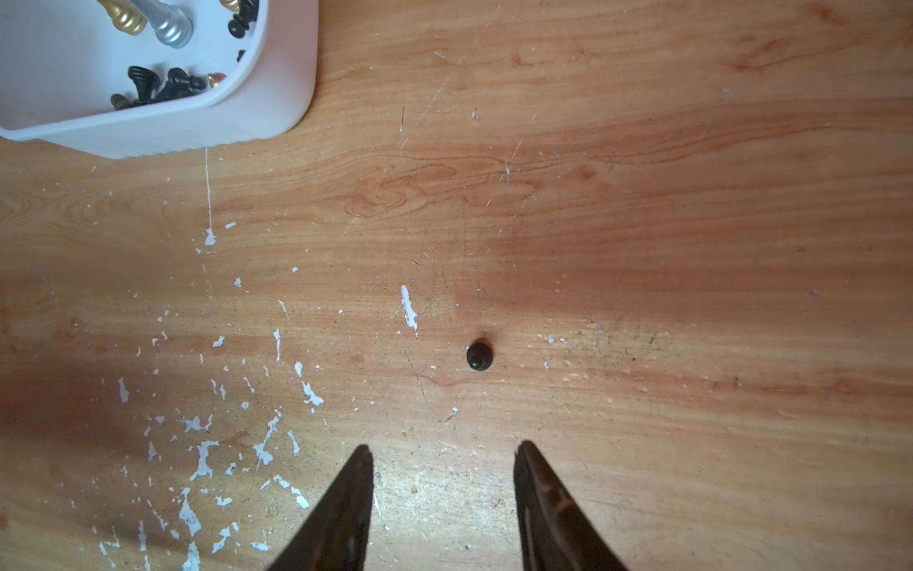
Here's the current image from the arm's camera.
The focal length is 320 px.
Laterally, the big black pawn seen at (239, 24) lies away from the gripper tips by 16.1 centimeters to the left.
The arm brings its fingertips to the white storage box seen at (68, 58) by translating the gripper 33.0 centimeters to the left, 12.3 centimeters up and 26.0 centimeters forward.
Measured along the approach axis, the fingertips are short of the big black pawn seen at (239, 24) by 23.5 centimeters.
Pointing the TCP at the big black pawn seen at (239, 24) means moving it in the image up.
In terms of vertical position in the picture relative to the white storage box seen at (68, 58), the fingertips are further down.
